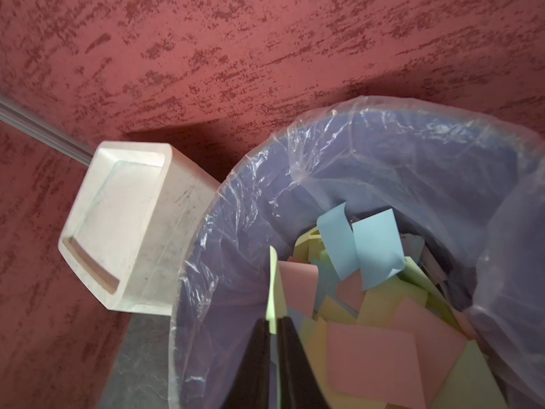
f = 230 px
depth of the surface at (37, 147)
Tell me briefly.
Looking through the camera, the surface at (37, 147) is about 0.513m away.
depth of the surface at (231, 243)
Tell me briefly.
Looking through the camera, the surface at (231, 243) is about 0.216m away.
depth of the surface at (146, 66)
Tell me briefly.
Looking through the camera, the surface at (146, 66) is about 0.303m away.
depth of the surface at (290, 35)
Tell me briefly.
Looking through the camera, the surface at (290, 35) is about 0.229m away.
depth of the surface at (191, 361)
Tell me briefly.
Looking through the camera, the surface at (191, 361) is about 0.165m away.
